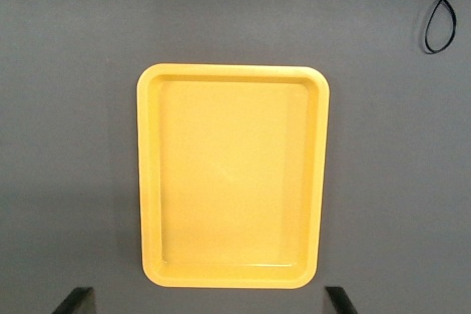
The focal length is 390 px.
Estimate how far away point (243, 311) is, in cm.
63.5
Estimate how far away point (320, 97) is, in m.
0.535
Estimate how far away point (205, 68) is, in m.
0.531
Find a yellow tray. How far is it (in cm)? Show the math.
Pixel: (231, 136)
Edge pixels: (229, 287), (233, 65)
Apparent span = √((233 − 229)² + (287 − 65)²) = 222 px
Actual span ≈ 33.2 cm
Depth = focal length × actual span ÷ apparent span = 390 × 33.2 ÷ 222 = 58.3 cm
